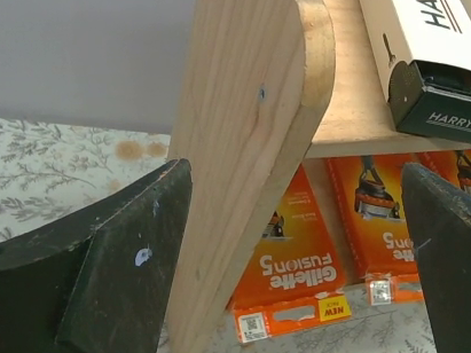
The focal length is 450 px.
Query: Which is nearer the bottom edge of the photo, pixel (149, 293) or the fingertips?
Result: pixel (149, 293)
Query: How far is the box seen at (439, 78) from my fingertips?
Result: ~5.0 inches
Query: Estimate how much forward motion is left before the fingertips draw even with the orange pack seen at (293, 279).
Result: ~2.0 inches
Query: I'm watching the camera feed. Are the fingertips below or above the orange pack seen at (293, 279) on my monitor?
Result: above
